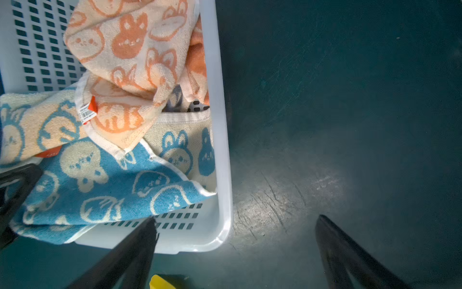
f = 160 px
1. Approach-axis distance from fingertips to the white basket near [39, 66], please. (in meters) Answer in a sentence.
The fingertips would draw level with the white basket near [39, 66] after a forward move of 0.14 m.
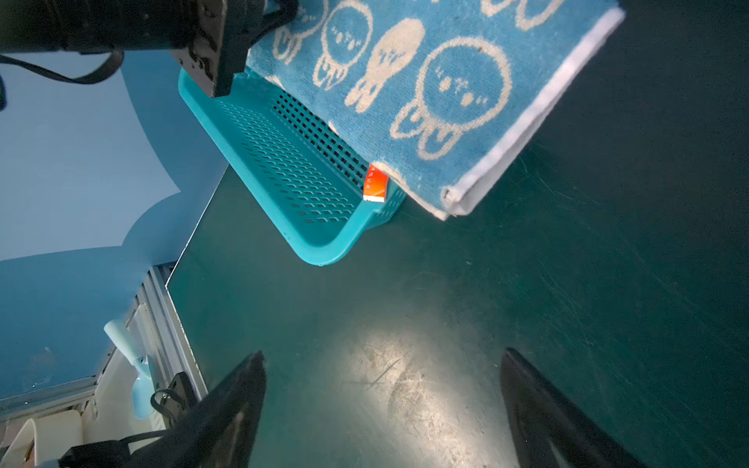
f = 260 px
2. Approach-axis distance from fingertips to the cloth near [435, 82], please. (in meters) Answer in a sentence.
The fingertips would draw level with the cloth near [435, 82] after a forward move of 0.10 m.
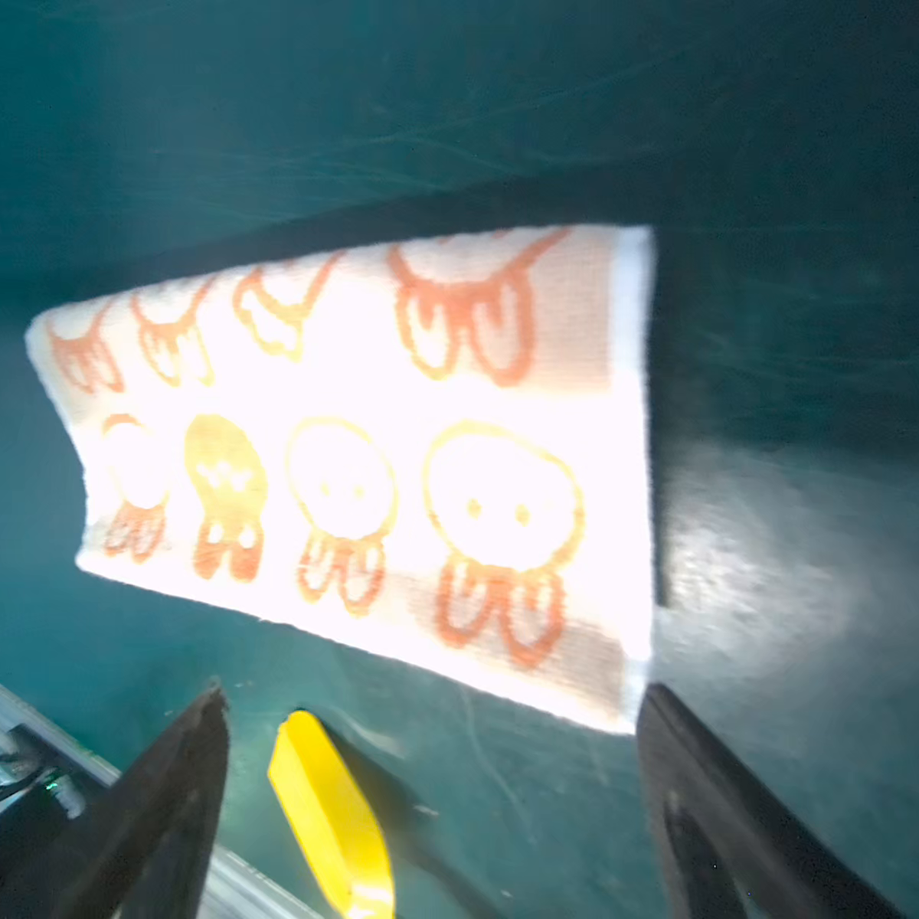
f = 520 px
3. Approach-axis distance from fingertips to the towel near [358, 429], please. (in meters) Answer in a sentence.
The fingertips would draw level with the towel near [358, 429] after a forward move of 0.09 m.
